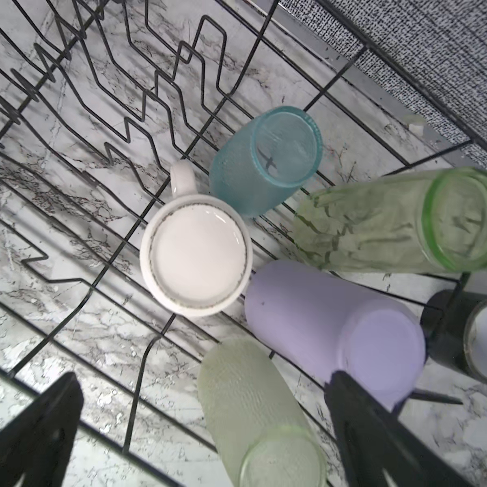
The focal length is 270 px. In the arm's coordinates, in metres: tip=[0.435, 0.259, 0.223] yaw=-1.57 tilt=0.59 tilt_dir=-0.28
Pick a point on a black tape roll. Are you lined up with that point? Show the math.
Black tape roll: at (483, 337)
Going straight down, the gripper lands at: (172, 307)
Gap right in the image ~ 0.355 m
Gap up in the image ~ -0.031 m
Image right, in the arm's axes = (cos(yaw), sin(yaw)) = (cos(-1.57), sin(-1.57)) = (0.001, -1.000)
Image up, in the arm's axes = (-sin(yaw), cos(yaw)) = (1.000, 0.001)
Move = gap right * image right + gap up * image up = 0.355 * (0.001, -1.000) + (-0.031) * (1.000, 0.001) = (-0.031, -0.355) m
Target = tip + move = (0.435, 0.259) + (-0.031, -0.355) = (0.404, -0.096) m
Length of the move = sqrt((-0.031)**2 + (-0.355)**2) = 0.356 m
Lined up (within 0.02 m)? 0.356 >= 0.02, so no
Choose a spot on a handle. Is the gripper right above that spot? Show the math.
Handle: at (183, 179)
Going straight down, the gripper lands at: (172, 307)
Gap right in the image ~ 0.000 m
Gap up in the image ~ 0.103 m
Image right, in the arm's axes = (cos(yaw), sin(yaw)) = (cos(-1.57), sin(-1.57)) = (0.001, -1.000)
Image up, in the arm's axes = (-sin(yaw), cos(yaw)) = (1.000, 0.001)
Move = gap right * image right + gap up * image up = 0.000 * (0.001, -1.000) + 0.103 * (1.000, 0.001) = (0.103, 0.000) m
Target = tip + move = (0.435, 0.259) + (0.103, 0.000) = (0.538, 0.259) m
Length of the move = sqrt(0.103**2 + 0.000**2) = 0.103 m
Lined up (within 0.02 m)? 0.103 >= 0.02, so no
